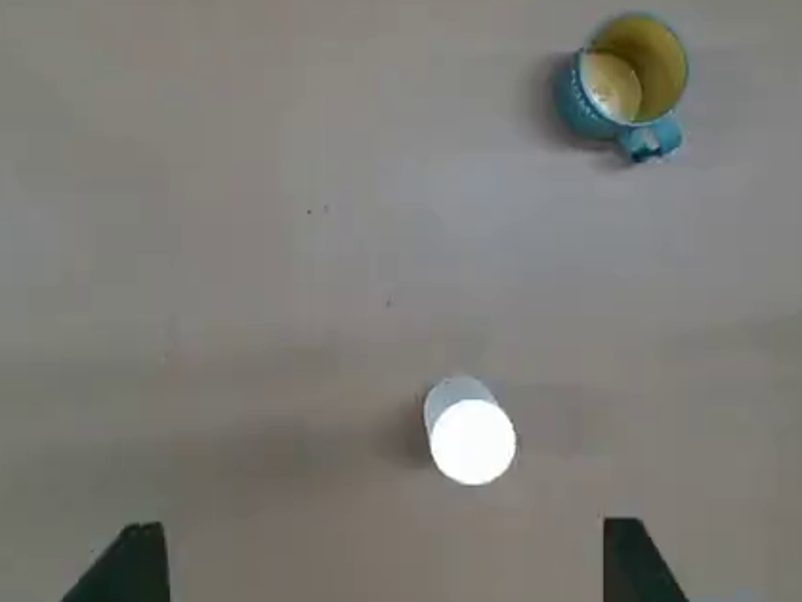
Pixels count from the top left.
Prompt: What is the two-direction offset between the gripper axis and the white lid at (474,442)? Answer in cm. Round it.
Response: Move the gripper 4 centimeters right and 10 centimeters down.

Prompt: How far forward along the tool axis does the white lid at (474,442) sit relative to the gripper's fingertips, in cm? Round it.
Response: That'd be 33 centimeters.

